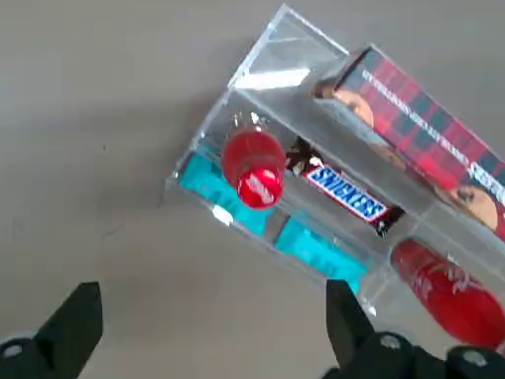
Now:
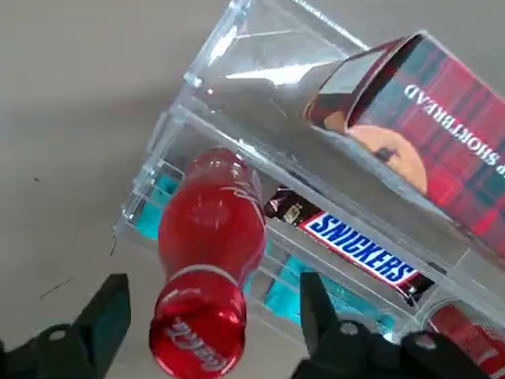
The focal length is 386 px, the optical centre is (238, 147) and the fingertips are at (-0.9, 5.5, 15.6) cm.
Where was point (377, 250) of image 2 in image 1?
[357, 194]
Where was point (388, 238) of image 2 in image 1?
[365, 184]
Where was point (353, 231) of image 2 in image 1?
[341, 180]
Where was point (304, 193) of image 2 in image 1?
[308, 145]
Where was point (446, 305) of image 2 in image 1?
[406, 239]
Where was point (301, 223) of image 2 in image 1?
[305, 174]
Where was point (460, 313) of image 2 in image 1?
[417, 244]
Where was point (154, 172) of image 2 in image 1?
[198, 141]
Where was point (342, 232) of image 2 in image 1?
[333, 181]
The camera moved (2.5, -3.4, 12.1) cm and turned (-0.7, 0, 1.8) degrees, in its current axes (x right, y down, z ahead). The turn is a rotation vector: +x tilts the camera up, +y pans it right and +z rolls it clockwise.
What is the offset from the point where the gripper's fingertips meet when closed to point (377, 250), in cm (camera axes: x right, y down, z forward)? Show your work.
In image 1: (357, 194)
Lens distortion: small
Corrected for the turn = (357, 194) rotated by (0.7, 0, -1.8) degrees = (358, 185)
Disparity in y = 185 - 250 = -65 px
Pixels from centre = 185 - 147 = 38 px
Depth = (focal length * move down - pixels from centre * move ahead) / disparity = (386 * (-3.4) - 38 * 12.1) / (-65) = (-1312.4 - 459.8) / (-65) = -1772.2 / (-65) = 27.3 cm
Right of the camera = (x - centre x) * depth / focal length = (377 - 238) * 27.3 / 386 = 9.8 cm
Down from the camera = (y - centre y) * depth / focal length = (250 - 147) * 27.3 / 386 = 7.3 cm
From the fingertips = (right, down, depth) - fingertips = (9.8, 7.3, 27.3) - (-0.9, 5.5, 15.6) = (10.7, 1.8, 11.7) cm
Between the fingers? no
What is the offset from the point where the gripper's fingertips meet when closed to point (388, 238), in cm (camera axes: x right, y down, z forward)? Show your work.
In image 1: (365, 184)
Lens distortion: small
Corrected for the turn = (365, 184) rotated by (0.7, 0, -1.8) degrees = (366, 175)
Disparity in y = 175 - 238 = -63 px
Pixels from centre = 175 - 147 = 28 px
Depth = (focal length * move down - pixels from centre * move ahead) / disparity = (386 * (-3.4) - 28 * 12.1) / (-63) = (-1312.4 - 338.8) / (-63) = -1651.2 / (-63) = 26.2 cm
Right of the camera = (x - centre x) * depth / focal length = (388 - 238) * 26.2 / 386 = 10.2 cm
Down from the camera = (y - centre y) * depth / focal length = (238 - 147) * 26.2 / 386 = 6.2 cm
From the fingertips = (right, down, depth) - fingertips = (10.2, 6.2, 26.2) - (-0.9, 5.5, 15.6) = (11.1, 0.7, 10.6) cm
Between the fingers? no
